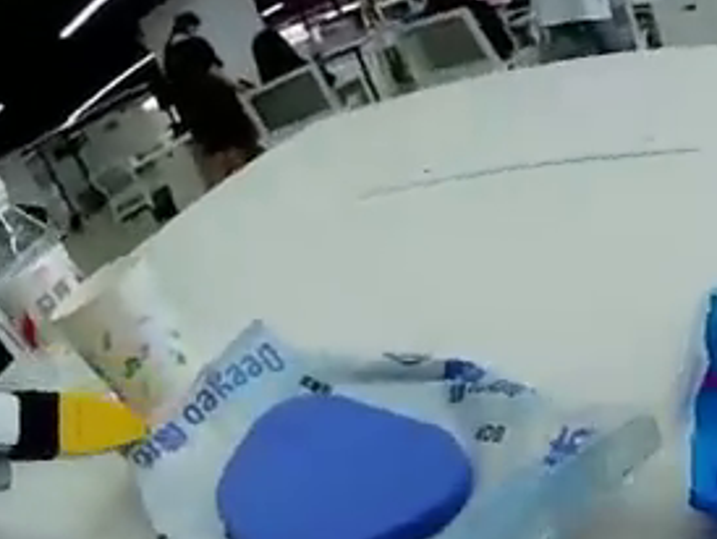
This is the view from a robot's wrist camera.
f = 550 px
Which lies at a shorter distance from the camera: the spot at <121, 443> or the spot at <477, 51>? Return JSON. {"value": "spot at <121, 443>"}
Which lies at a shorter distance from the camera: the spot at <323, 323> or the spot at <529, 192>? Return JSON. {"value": "spot at <323, 323>"}
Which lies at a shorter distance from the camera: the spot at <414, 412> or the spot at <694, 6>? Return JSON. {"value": "spot at <414, 412>"}
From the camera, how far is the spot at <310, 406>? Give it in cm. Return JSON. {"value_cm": 21.9}
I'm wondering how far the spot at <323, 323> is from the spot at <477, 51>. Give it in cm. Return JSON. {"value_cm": 252.4}
